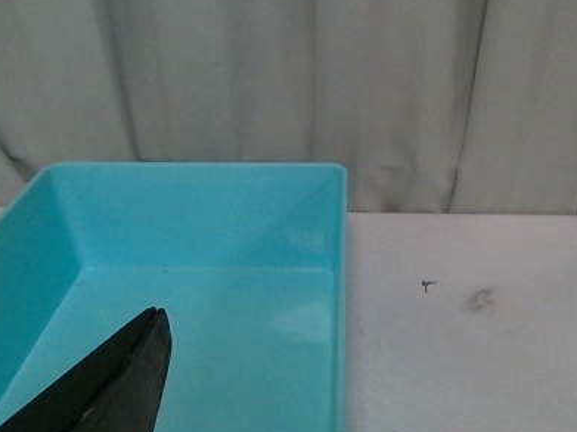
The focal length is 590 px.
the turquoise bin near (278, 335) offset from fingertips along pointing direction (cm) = 25
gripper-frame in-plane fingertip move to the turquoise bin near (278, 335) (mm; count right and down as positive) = [-59, 251]
